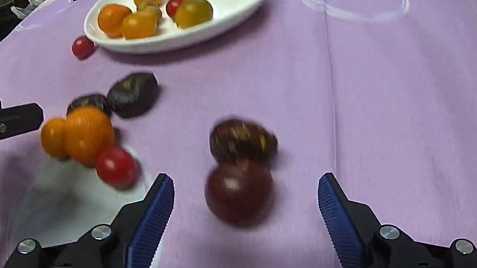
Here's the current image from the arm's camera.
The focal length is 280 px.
[request] Jaw opening for the dark purple fruit at 239,191?
[reply] Around 3.5 cm across.
[request] If I'm looking through this camera, how far away is the dark purple fruit at 239,191?
[reply] 13.6 cm or so.
[request] The larger round yellow-orange citrus fruit at 87,127 to the dark purple fruit at 239,191, how far?
[reply] About 12.3 cm, straight-line.
[request] How far does the camera sit from the red tomato at 117,167?
[reply] Around 16.7 cm.
[request] The larger round yellow-orange citrus fruit at 87,127 or the dark brown fruit at 132,96: which one is farther away from the camera?
[reply] The dark brown fruit is more distant.
